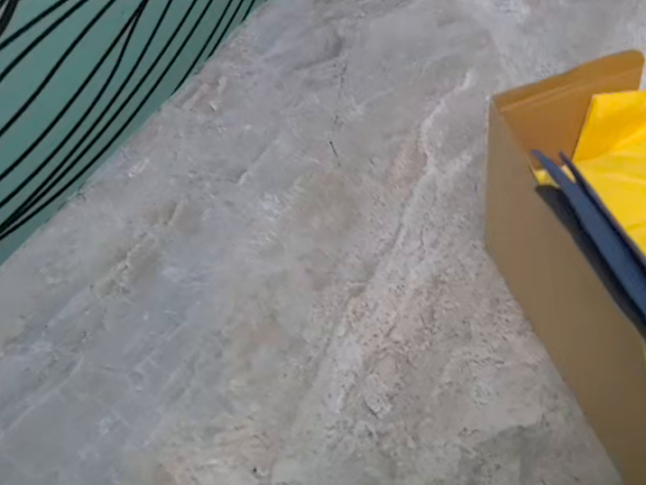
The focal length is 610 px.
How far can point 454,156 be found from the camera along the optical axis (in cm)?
25.8

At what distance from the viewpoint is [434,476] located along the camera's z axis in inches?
6.65

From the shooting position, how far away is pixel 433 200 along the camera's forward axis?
0.801 ft

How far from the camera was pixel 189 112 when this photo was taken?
30.6 cm

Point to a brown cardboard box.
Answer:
(581, 336)

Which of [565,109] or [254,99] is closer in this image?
[565,109]

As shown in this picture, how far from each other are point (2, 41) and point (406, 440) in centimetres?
24.0

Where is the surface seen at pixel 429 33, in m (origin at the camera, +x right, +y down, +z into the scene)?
(0.057, -0.098, 0.323)

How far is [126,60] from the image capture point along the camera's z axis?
369mm

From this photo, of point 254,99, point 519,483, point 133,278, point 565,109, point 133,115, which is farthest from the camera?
point 133,115

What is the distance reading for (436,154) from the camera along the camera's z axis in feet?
0.857

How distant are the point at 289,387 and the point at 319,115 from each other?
0.431ft

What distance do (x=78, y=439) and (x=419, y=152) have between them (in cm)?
15.7

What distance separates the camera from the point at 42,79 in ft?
1.085

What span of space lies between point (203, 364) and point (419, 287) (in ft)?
0.244

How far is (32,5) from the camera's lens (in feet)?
1.056

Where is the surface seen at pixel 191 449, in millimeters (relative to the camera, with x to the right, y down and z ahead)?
(-37, 58, 193)

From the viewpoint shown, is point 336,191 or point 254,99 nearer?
point 336,191
